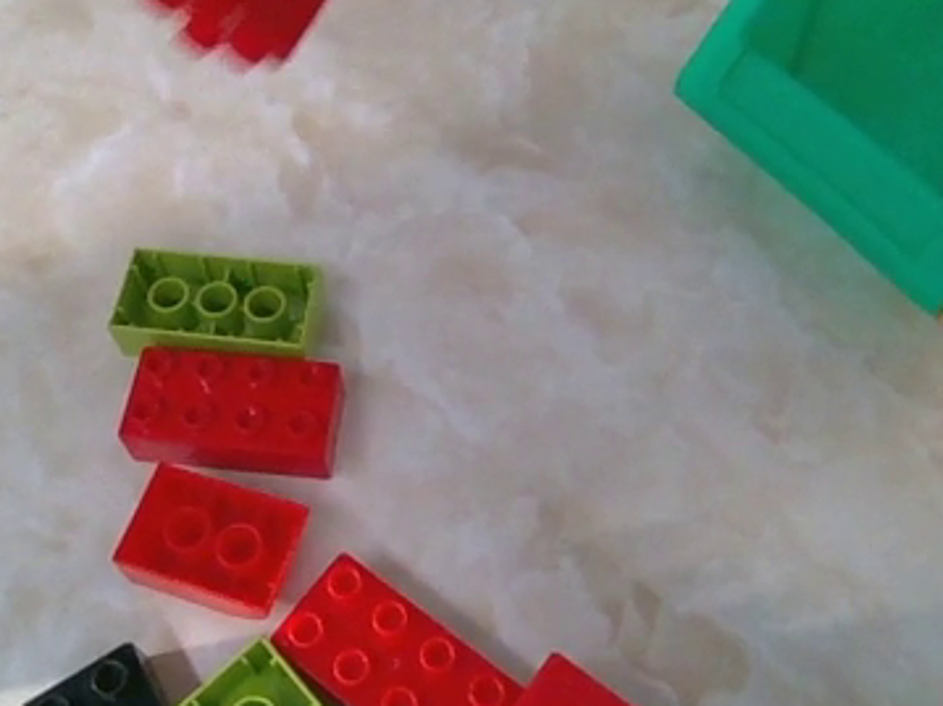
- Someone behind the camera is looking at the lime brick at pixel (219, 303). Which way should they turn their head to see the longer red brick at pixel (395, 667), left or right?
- Right
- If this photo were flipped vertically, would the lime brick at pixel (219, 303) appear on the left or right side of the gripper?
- Left
